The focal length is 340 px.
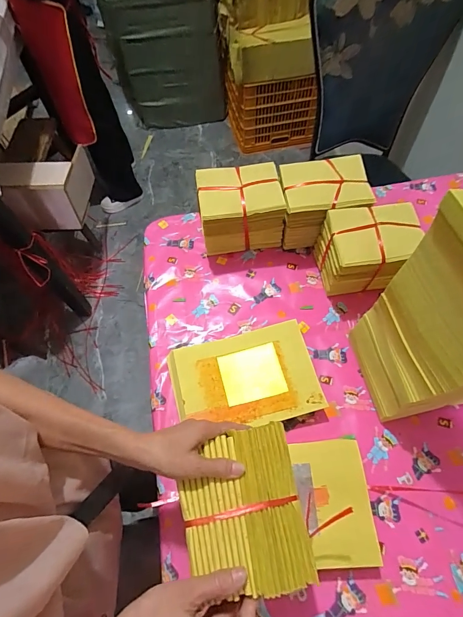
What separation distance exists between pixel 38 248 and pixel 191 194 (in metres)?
0.902

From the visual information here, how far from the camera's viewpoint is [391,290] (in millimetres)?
480

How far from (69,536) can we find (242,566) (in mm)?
175

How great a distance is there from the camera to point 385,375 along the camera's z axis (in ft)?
1.732

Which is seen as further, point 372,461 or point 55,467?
point 372,461

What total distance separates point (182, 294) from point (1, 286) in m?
1.429

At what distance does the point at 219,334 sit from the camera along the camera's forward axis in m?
0.650

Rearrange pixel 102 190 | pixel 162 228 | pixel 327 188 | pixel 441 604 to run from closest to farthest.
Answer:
pixel 441 604 < pixel 327 188 < pixel 162 228 < pixel 102 190

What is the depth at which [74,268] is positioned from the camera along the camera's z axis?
1.573 m

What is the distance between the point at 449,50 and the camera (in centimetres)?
104.6

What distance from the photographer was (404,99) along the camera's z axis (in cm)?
116.4

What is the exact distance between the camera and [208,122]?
1959 mm

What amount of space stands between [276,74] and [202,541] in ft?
5.654

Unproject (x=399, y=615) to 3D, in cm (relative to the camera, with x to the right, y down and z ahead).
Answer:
(22.4, 40.8, 45.0)

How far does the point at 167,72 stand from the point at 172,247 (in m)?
1.519

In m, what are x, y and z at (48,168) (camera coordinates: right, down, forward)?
(-0.664, -0.510, 1.229)

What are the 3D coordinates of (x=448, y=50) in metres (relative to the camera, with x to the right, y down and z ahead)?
(0.667, -0.795, 1.041)

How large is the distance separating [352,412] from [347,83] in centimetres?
104.7

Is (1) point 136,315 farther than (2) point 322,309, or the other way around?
(1) point 136,315

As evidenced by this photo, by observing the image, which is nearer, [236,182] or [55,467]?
[55,467]

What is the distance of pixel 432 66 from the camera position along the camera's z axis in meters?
1.070

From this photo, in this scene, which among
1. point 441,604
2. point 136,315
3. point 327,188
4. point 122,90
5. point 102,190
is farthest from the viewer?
point 122,90

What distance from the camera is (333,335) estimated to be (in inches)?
25.21
